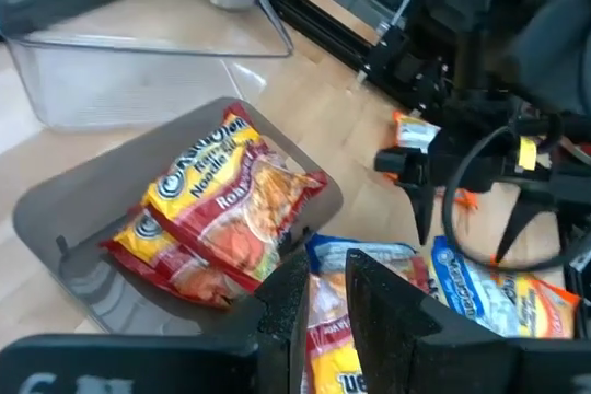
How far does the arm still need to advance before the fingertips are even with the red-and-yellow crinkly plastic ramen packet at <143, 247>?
I'd say 134 millimetres.
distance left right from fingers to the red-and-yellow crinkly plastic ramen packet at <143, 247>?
About 119 millimetres left, I think.
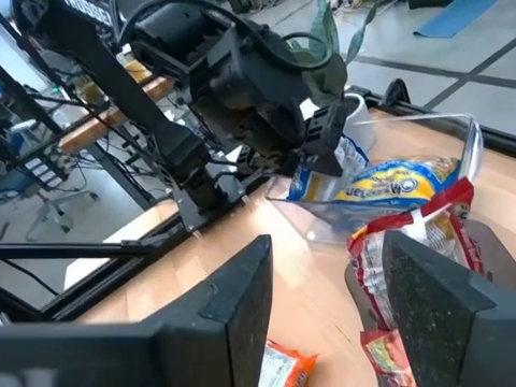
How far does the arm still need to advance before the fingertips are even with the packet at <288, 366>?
I'd say 170 millimetres.
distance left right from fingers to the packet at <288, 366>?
About 16 millimetres left, I think.
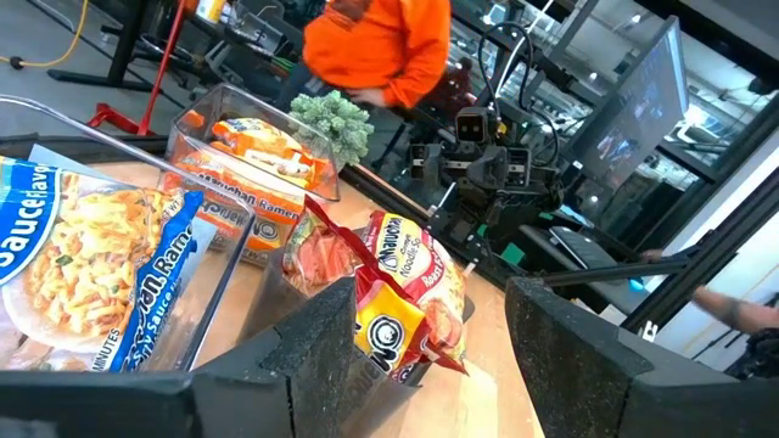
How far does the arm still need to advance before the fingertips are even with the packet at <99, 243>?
I'd say 52 millimetres.
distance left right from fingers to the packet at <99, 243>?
About 132 millimetres left, I think.
